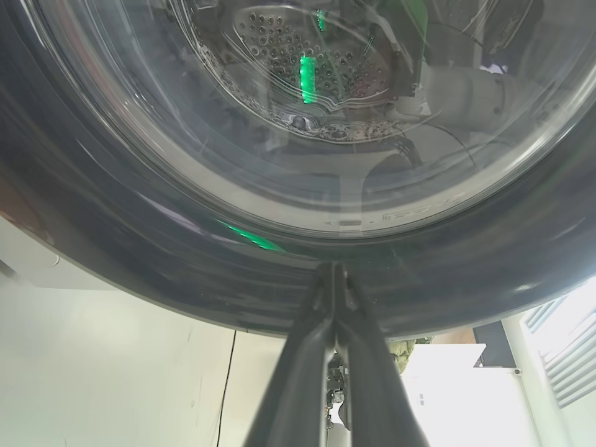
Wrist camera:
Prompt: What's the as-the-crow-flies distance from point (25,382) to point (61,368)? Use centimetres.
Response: around 5.7 centimetres

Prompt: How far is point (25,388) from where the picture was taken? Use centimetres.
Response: around 42.0 centimetres

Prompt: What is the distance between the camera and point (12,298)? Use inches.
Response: around 16.2 inches

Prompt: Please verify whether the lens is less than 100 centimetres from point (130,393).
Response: yes

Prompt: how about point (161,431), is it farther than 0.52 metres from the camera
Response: yes

